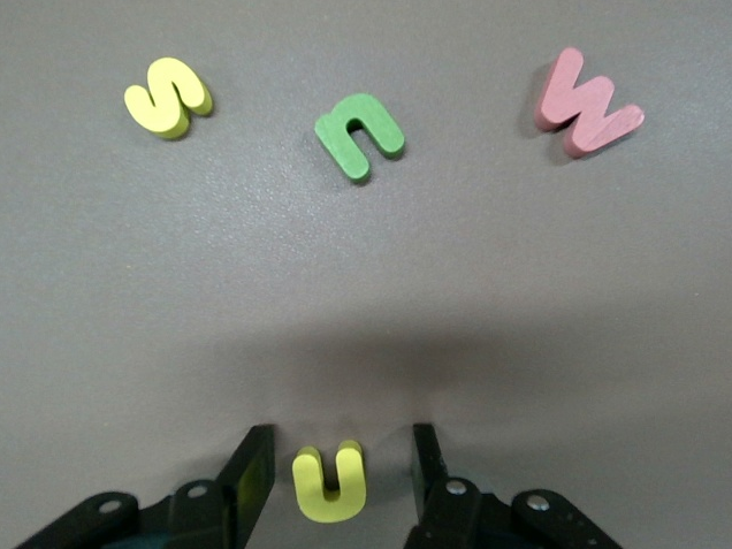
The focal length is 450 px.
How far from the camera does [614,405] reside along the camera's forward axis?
153 millimetres

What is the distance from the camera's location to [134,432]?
15.1cm

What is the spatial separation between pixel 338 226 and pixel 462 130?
5.3 centimetres

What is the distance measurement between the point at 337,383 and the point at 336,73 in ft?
0.348

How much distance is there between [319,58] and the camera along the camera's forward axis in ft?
0.499

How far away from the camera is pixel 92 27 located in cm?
15.1

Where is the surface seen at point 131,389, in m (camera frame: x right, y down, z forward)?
(-0.080, 0.039, 0.151)

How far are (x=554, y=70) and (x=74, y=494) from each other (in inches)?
8.49

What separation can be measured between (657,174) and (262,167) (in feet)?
0.448

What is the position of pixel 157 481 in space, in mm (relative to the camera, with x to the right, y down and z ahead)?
(-72, 71, 151)

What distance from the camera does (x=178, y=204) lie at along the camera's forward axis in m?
0.152

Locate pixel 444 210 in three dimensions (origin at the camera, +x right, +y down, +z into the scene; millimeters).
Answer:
(27, -22, 153)

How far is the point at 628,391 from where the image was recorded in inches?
6.04

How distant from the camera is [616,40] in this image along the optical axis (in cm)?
15.3

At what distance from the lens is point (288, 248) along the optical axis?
0.152m

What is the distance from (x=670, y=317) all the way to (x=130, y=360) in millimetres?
187

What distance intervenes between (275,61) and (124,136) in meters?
0.057

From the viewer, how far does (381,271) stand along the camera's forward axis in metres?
0.152
